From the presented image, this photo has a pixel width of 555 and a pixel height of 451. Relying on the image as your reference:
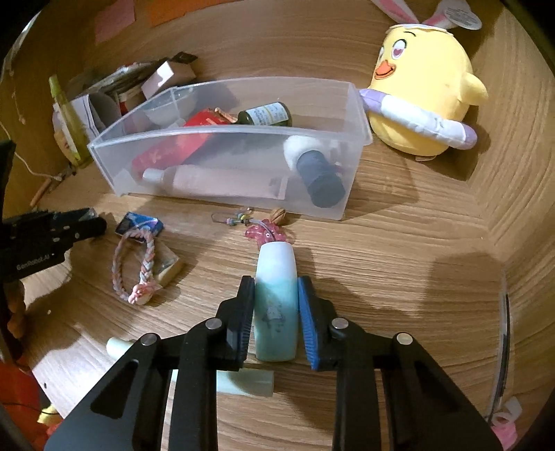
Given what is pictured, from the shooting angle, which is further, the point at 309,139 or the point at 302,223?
the point at 302,223

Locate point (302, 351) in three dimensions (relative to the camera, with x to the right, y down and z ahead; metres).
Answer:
(0.016, 0.068, 0.107)

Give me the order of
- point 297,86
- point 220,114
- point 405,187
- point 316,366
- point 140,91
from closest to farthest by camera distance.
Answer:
1. point 316,366
2. point 405,187
3. point 297,86
4. point 220,114
5. point 140,91

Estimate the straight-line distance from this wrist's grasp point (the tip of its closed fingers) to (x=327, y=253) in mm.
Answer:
45

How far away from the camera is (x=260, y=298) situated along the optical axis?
0.112 m

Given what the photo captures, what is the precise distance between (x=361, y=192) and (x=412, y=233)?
0.061 metres

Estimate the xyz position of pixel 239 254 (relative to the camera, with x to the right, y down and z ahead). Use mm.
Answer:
(-24, 17, 151)

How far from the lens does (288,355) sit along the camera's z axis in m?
0.101

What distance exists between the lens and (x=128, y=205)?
0.648ft

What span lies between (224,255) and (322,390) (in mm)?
111

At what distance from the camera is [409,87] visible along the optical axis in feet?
0.468

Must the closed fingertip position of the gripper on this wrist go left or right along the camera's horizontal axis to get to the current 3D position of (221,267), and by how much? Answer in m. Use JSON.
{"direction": "left", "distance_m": 0.037}

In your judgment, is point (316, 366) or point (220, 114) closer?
point (316, 366)

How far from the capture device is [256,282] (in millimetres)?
120

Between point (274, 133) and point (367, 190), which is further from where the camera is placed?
point (367, 190)

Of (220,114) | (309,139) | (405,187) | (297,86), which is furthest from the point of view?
(220,114)

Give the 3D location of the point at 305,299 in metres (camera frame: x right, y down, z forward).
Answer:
(0.015, 0.032, 0.096)

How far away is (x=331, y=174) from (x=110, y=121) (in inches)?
14.85

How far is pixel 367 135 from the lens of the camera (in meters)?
0.107

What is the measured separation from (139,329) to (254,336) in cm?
8.2

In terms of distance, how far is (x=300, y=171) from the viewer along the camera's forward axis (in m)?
0.135

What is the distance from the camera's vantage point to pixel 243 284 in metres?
0.108

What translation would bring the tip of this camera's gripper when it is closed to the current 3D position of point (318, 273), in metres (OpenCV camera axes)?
(0.028, -0.008, 0.009)

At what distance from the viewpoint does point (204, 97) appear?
24.9 centimetres

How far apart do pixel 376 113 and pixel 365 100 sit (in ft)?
0.057

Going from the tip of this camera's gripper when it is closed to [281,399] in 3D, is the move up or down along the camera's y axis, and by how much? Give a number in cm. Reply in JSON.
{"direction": "down", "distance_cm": 5.5}

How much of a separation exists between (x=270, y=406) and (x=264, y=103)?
0.996ft
